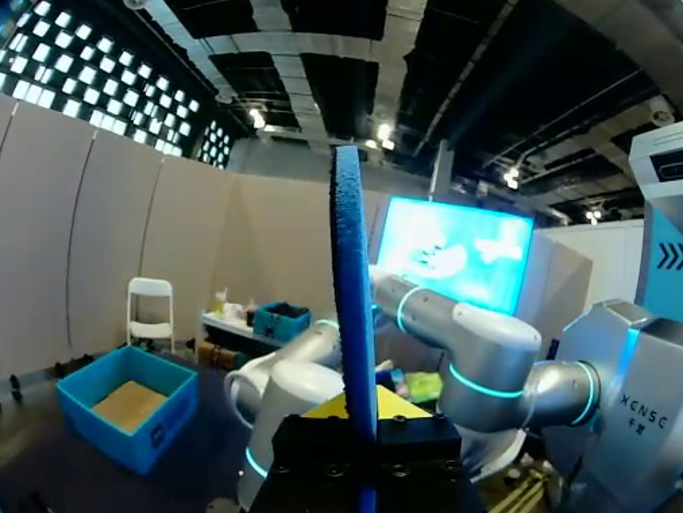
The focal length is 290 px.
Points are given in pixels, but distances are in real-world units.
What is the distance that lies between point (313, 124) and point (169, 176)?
5.046 meters

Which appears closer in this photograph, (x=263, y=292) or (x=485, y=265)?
(x=485, y=265)

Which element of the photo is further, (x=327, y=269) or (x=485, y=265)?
(x=327, y=269)

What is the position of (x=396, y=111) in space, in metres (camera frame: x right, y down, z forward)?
(1.041, -2.975, 5.211)

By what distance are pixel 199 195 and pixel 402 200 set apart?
6.204ft

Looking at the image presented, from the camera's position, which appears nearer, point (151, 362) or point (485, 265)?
point (151, 362)

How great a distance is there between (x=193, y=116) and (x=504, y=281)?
729.0cm

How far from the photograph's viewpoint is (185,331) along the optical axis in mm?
2564

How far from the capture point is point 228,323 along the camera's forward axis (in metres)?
1.833

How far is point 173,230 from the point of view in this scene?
234.3cm

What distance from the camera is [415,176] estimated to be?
6860mm

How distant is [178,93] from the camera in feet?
16.707

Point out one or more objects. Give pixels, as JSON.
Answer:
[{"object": "insole", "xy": [351, 299]}]

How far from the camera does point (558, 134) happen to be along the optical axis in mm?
4053

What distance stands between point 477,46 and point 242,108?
18.582 ft

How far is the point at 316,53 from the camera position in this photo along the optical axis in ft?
12.879

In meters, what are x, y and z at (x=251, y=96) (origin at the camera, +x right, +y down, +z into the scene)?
(-2.213, -3.836, 5.843)

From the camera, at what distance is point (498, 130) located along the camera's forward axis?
480.6cm
